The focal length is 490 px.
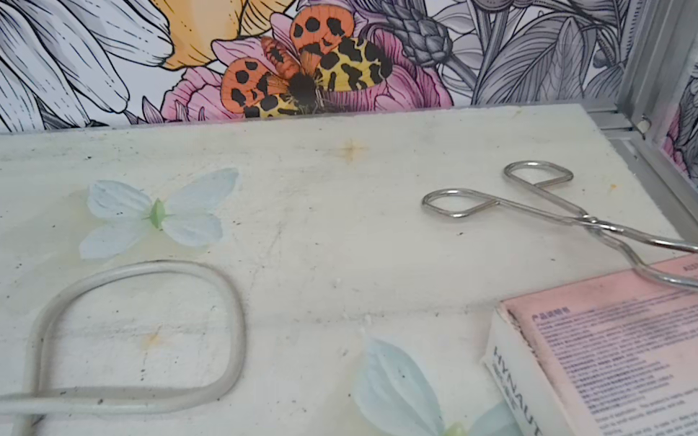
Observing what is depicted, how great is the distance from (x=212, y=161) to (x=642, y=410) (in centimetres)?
32.5

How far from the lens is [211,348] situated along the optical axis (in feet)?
0.84

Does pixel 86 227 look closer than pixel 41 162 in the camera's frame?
Yes

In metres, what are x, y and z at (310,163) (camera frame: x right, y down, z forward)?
(-0.029, -0.037, 0.381)

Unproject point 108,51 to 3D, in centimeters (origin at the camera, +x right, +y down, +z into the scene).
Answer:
(-20.3, -13.0, 43.9)

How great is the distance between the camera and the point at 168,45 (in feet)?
1.44

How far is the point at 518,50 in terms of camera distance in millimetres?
449

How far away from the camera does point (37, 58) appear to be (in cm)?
44.1

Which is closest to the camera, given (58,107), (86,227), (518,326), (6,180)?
(518,326)

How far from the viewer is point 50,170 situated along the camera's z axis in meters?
0.39

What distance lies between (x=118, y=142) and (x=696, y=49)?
49.1cm

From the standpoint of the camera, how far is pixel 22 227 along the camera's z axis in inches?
13.43

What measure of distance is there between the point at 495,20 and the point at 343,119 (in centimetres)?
15.7

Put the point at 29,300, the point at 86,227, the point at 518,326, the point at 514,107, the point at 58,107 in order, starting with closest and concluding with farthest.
1. the point at 518,326
2. the point at 29,300
3. the point at 86,227
4. the point at 514,107
5. the point at 58,107

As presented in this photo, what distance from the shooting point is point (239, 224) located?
0.33 meters

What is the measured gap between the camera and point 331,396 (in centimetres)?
22.9

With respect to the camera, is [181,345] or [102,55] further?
[102,55]

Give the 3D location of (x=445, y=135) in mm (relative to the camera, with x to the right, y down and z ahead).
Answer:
(81, -62, 401)

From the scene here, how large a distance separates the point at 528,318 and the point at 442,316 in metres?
0.06

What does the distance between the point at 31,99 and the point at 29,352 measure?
284mm

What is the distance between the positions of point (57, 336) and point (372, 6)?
1.072 feet

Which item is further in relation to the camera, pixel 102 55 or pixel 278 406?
pixel 102 55

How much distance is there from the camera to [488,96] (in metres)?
0.47
